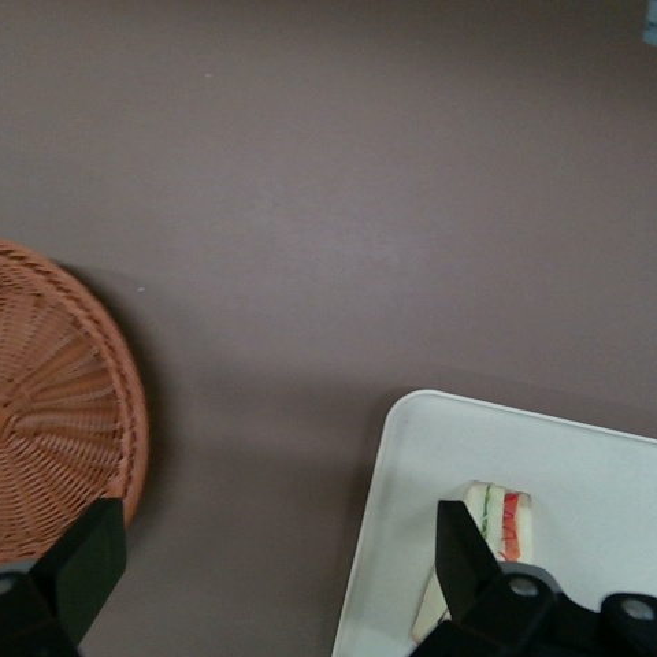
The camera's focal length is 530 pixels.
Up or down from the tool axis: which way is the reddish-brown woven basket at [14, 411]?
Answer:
down
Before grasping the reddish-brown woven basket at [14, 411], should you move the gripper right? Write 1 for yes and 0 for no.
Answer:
0
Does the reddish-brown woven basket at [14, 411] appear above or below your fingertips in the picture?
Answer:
above
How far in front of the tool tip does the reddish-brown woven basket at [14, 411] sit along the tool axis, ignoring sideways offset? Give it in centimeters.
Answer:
26.7 cm
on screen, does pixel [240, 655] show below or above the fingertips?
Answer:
below
